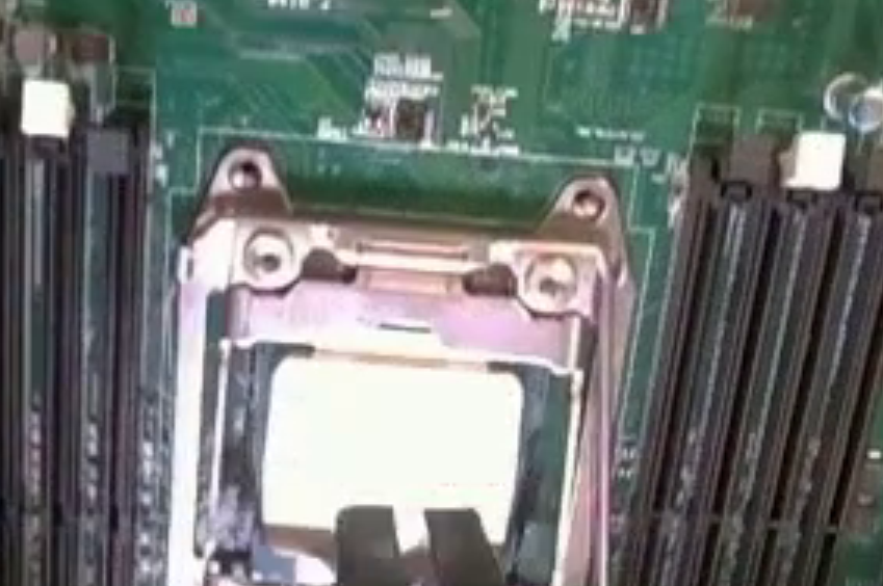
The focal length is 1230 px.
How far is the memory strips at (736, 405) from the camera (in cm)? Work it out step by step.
Physical size ≈ 3.8 cm
Opposite edges: (650, 391), (868, 428)
Size in the image = √((868 - 650)² + (428 - 391)²) = 221 px
Depth = focal length · physical size / size in the image = 1230 · 3.8 / 221 = 21.1 cm
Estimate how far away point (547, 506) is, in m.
0.212
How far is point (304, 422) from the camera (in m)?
0.206
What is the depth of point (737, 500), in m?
0.211
